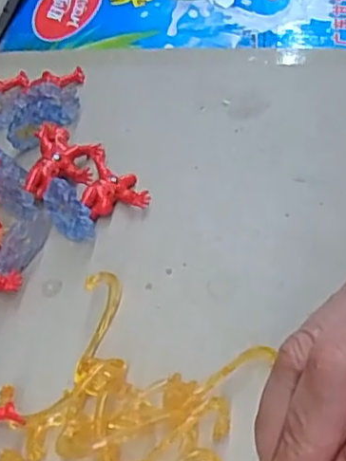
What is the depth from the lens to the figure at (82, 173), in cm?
37.5
